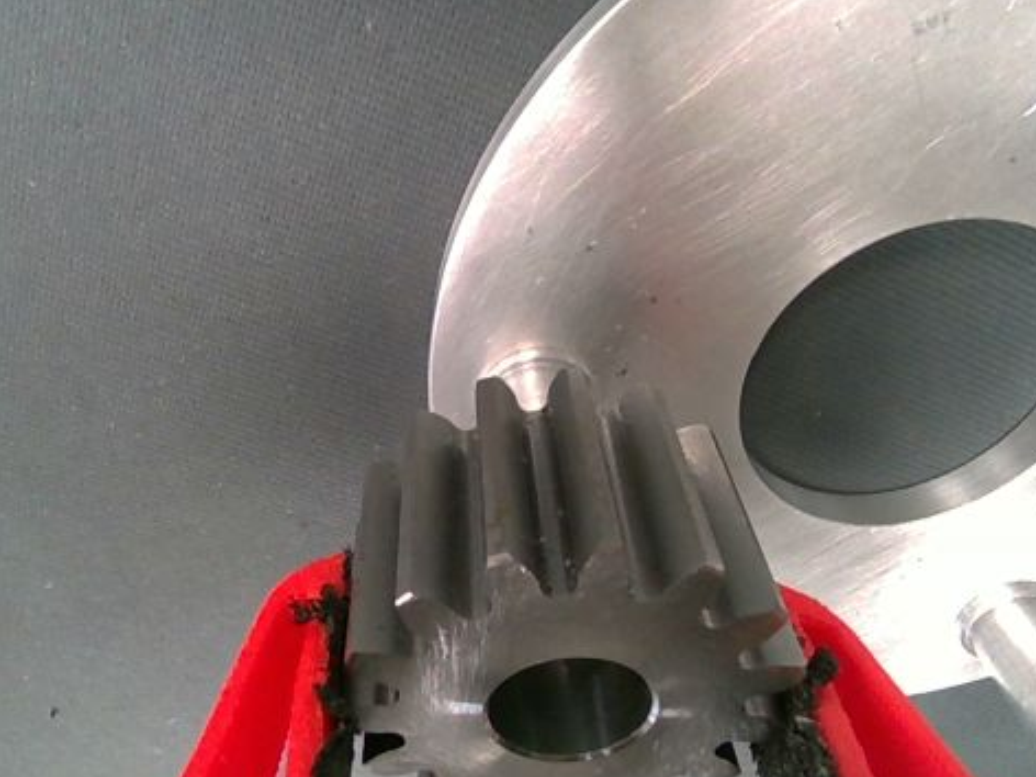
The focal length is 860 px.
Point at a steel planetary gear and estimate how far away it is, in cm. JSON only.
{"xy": [571, 628], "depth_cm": 7.0}
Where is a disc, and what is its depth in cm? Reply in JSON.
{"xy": [819, 189], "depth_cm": 10.0}
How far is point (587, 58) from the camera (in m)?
0.092
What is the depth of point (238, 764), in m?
0.067
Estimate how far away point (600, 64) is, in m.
0.092
